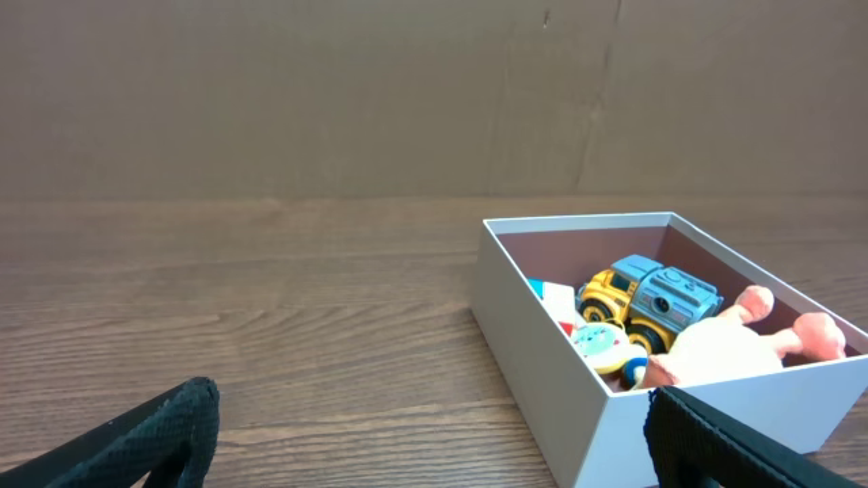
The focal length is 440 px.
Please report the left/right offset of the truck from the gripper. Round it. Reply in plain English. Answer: About 16 centimetres right.
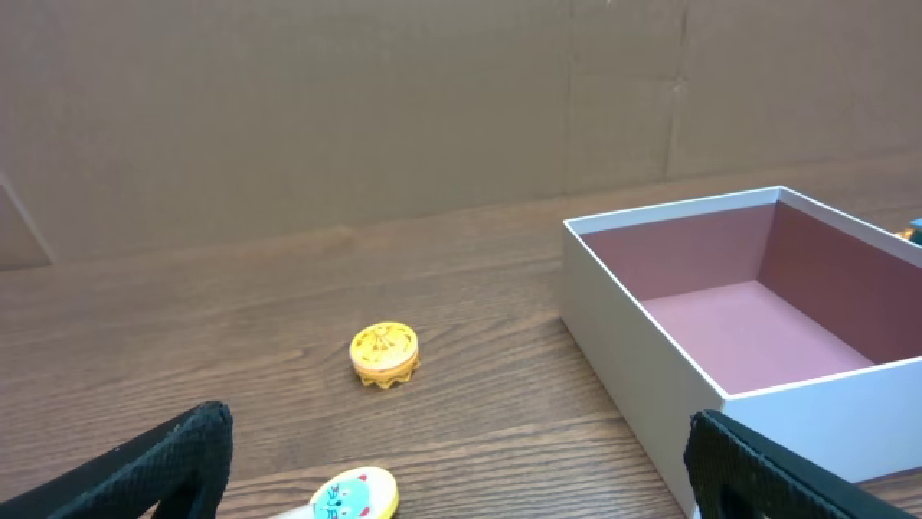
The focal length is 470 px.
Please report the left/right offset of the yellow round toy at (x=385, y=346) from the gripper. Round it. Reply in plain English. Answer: About 6 centimetres left.
